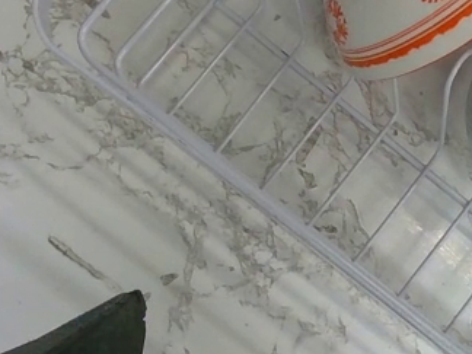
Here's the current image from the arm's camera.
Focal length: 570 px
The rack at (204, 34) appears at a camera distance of 0.312 meters.
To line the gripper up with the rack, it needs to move 0.058 meters left.
